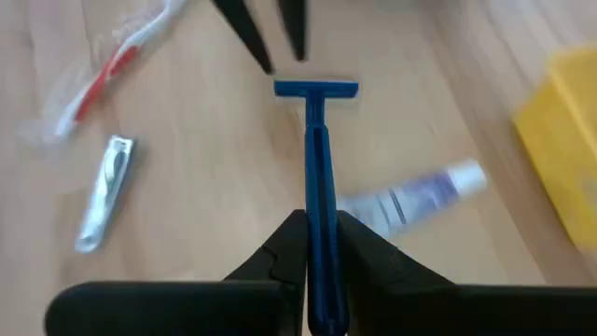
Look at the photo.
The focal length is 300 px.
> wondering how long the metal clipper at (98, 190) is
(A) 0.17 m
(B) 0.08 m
B
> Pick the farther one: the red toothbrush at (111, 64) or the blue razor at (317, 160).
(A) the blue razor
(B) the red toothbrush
B
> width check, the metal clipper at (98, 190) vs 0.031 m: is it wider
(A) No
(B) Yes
A
